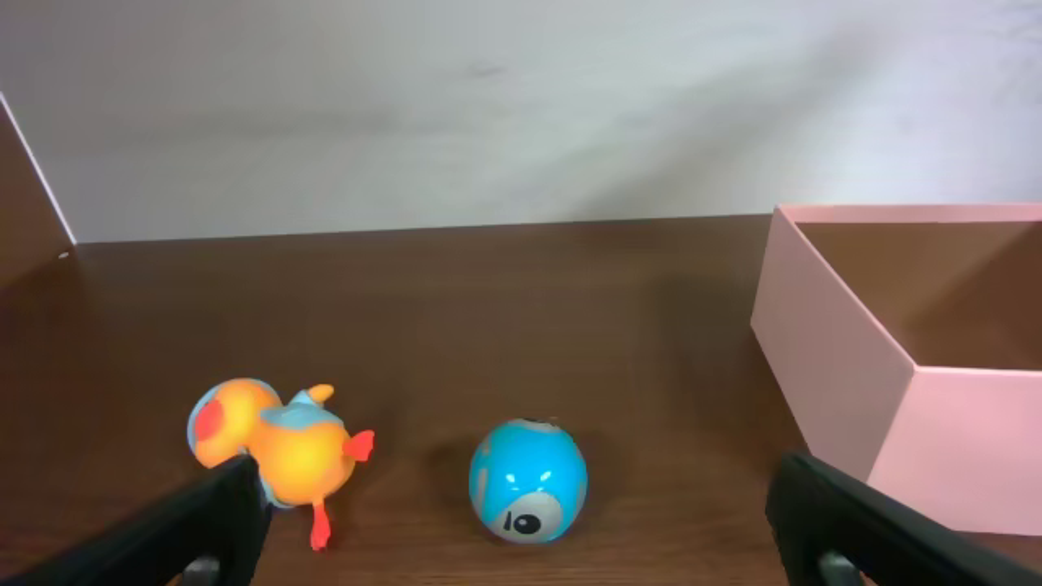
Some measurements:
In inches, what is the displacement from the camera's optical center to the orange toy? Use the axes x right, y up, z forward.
(-4.6, -2.9, 10.7)
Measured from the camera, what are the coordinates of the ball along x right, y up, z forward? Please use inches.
(0.1, -3.1, 9.6)
